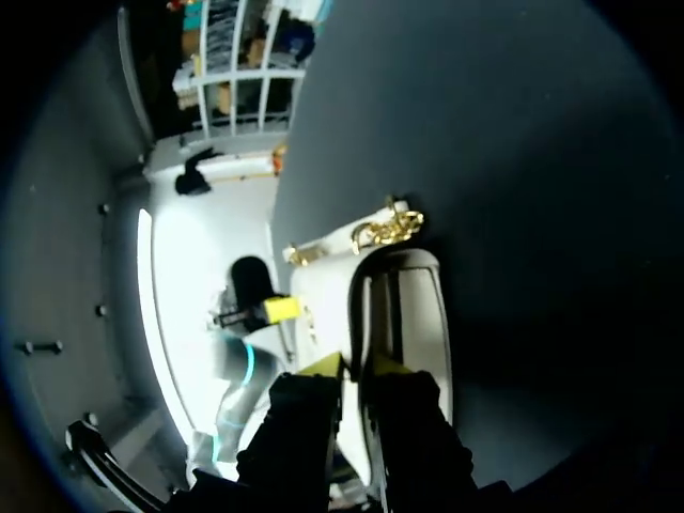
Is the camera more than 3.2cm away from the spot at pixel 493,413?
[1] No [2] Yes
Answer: 2
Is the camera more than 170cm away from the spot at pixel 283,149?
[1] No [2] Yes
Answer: 2
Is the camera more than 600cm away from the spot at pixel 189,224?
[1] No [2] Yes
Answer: 1
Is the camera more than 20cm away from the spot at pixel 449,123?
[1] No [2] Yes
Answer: 1
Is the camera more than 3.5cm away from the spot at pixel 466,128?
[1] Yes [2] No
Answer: 1
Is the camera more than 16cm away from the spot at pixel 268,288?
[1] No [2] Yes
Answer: 2
